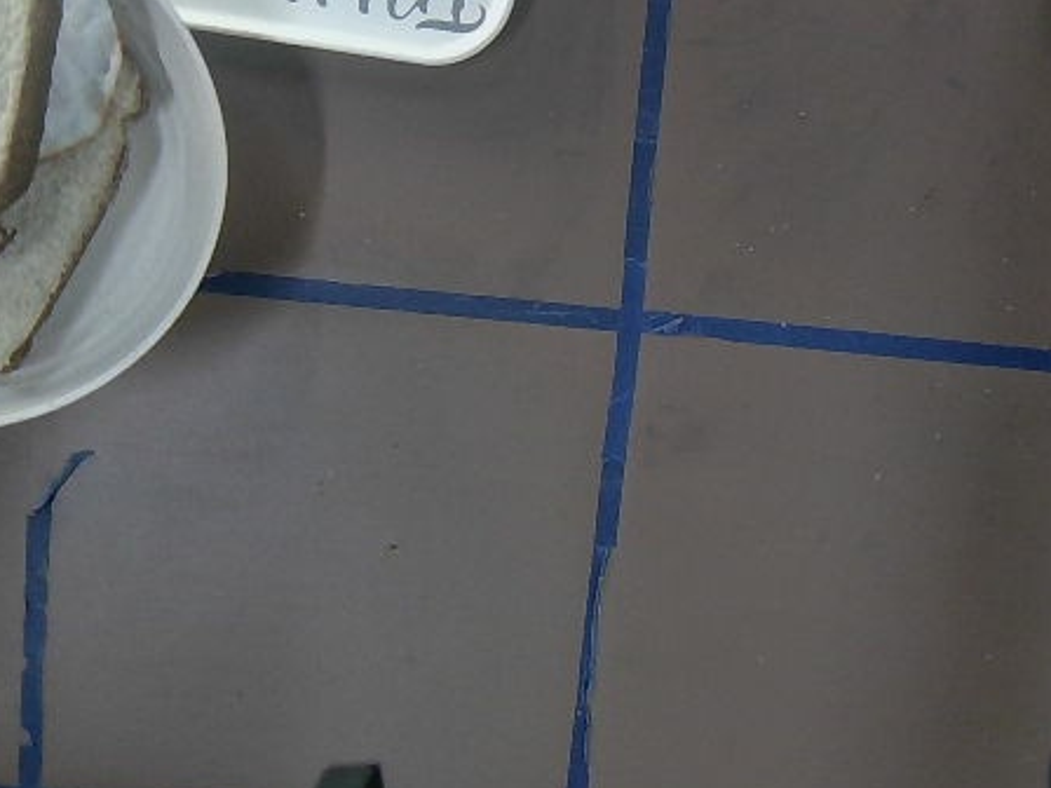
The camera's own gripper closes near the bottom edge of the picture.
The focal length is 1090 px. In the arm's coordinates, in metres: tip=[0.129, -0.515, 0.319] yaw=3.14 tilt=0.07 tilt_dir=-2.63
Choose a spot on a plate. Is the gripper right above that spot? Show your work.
Plate: at (141, 270)
Spot straight below the gripper: (613, 463)
Offset right in the picture ≈ -0.190 m
Offset up in the picture ≈ 0.089 m
Picture right, in the arm's axes = (cos(yaw), sin(yaw)) = (cos(3.14), sin(3.14)) = (-1.000, 0.002)
Picture up, in the arm's axes = (-sin(yaw), cos(yaw)) = (-0.002, -1.000)
Move = offset right · picture right + offset up · picture up = -0.190 · (-1.000, 0.002) + 0.089 · (-0.002, -1.000) = (0.190, -0.089) m
New position = tip + move = (0.129, -0.515) + (0.190, -0.089) = (0.319, -0.604) m
Length of the move = √(0.190² + (-0.089)²) = 0.210 m
Lined up (within 0.02 m)? 0.210 ≥ 0.02, so no
